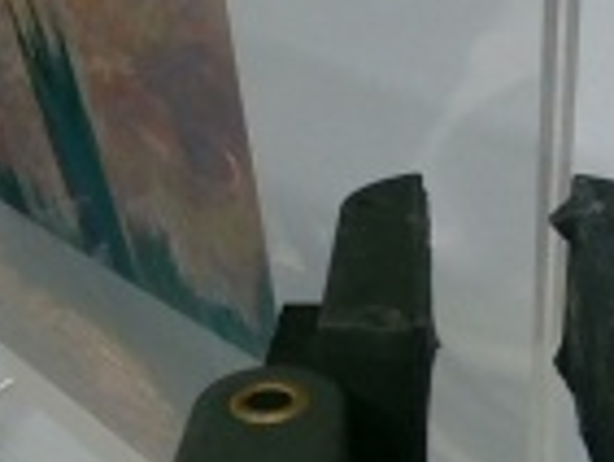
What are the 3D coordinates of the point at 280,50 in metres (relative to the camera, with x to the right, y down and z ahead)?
(-0.003, -0.022, 0.116)

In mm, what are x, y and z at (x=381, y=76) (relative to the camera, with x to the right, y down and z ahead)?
(8, -17, 101)

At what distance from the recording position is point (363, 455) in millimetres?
77

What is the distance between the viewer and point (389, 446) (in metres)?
0.08

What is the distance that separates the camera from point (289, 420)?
0.223 feet

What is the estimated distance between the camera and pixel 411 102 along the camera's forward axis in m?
0.10

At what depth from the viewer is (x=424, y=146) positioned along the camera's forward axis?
101 millimetres

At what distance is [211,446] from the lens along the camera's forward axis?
66 millimetres

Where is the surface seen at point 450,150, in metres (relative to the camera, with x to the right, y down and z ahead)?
(0.015, -0.008, 0.097)

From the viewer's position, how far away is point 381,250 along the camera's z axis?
8.6 centimetres

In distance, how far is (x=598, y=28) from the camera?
1.372 ft

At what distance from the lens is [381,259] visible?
0.08 metres
